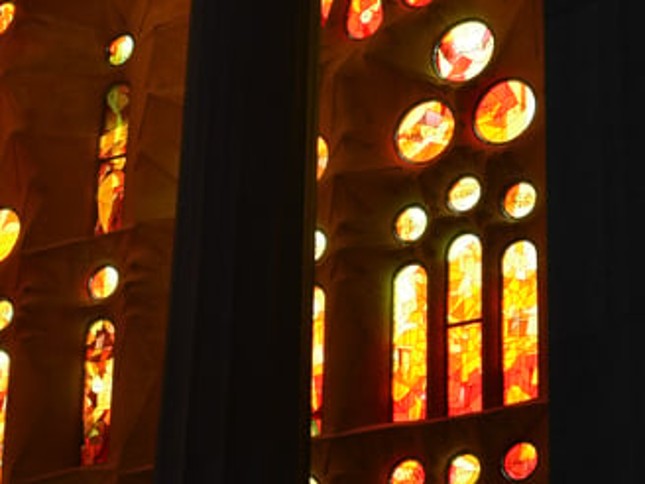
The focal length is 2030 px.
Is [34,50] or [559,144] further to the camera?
[34,50]

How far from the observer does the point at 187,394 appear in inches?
463

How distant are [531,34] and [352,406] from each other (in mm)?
3228

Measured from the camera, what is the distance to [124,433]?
55.8 feet

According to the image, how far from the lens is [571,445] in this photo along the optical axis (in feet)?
13.1

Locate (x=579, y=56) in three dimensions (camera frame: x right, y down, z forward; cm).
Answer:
(53, -38, 423)

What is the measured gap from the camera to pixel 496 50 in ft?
53.3

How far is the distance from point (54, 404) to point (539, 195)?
4943 millimetres

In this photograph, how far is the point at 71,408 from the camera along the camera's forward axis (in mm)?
17956

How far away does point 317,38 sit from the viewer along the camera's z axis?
42.8 feet

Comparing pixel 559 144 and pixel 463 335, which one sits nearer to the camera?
pixel 559 144

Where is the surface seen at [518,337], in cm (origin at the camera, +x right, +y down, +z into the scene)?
(146, 72, 1532)

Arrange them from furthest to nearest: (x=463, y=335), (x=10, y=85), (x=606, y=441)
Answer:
(x=10, y=85), (x=463, y=335), (x=606, y=441)

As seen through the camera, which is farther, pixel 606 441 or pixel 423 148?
pixel 423 148

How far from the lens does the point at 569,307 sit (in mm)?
4100

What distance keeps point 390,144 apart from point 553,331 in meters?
12.6

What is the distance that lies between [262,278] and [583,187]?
8.03m

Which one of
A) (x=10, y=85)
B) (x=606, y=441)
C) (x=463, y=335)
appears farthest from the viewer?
(x=10, y=85)

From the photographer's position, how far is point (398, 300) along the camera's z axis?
53.0 ft

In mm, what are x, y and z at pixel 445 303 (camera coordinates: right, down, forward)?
(952, 481, 15831)

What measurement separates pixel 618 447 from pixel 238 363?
7989 mm

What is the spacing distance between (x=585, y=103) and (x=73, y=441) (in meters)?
14.1

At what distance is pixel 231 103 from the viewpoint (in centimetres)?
1250
